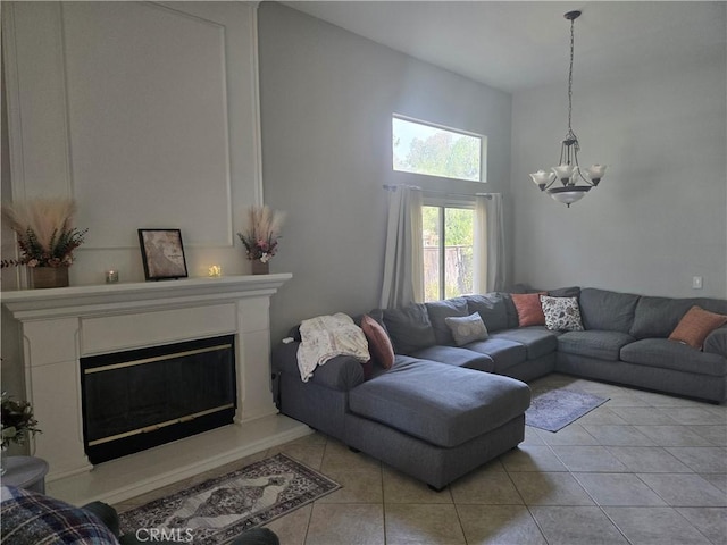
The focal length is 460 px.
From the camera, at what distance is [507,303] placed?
554cm

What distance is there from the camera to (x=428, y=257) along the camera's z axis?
5289 mm

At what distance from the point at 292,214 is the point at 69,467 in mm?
2333

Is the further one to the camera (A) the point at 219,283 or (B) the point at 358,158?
(B) the point at 358,158

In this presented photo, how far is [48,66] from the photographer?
264 cm

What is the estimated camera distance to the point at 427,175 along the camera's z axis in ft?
16.9

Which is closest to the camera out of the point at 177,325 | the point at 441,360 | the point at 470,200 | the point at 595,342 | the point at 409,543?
the point at 409,543

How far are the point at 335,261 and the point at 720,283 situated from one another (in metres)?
3.98

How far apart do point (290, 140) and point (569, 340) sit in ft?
11.6

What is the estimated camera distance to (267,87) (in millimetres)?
3689

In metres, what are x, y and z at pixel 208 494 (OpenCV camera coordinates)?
(-0.89, 1.27, 2.62)

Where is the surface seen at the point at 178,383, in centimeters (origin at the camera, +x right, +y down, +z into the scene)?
(-131, 79, 325)

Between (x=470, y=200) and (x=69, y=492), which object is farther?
(x=470, y=200)

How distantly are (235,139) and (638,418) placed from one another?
3.94m

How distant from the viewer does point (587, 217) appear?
18.5 ft

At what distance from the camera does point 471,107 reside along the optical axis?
5.67 metres

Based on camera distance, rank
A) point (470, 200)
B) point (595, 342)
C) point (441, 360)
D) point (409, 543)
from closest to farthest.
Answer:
point (409, 543)
point (441, 360)
point (595, 342)
point (470, 200)

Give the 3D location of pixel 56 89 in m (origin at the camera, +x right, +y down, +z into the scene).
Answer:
(-1.79, -1.07, 2.67)

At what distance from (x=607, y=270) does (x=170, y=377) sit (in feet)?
16.1

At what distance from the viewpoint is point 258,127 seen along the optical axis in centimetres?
359

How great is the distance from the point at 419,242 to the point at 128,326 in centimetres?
293

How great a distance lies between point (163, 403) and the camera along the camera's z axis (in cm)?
318
